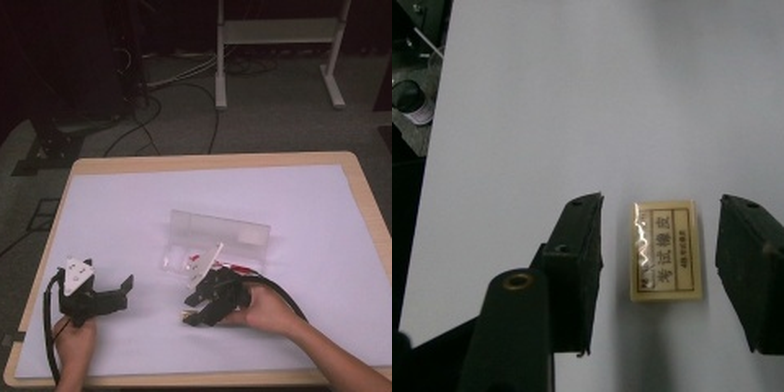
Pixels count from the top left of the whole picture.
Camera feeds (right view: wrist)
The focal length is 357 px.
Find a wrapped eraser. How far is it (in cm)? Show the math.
Position in the image: (666, 250)
Opposite edges: (666, 201), (666, 299)
Size in pixels = 299 - 201 = 98 px
True size ≈ 3.2 cm
Depth = focal length * true size / size in pixels = 357 * 3.2 / 98 = 11.7 cm
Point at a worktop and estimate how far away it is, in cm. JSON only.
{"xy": [688, 98], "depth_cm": 15.1}
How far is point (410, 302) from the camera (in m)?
0.134
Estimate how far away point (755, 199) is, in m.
0.131
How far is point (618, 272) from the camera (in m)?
0.129
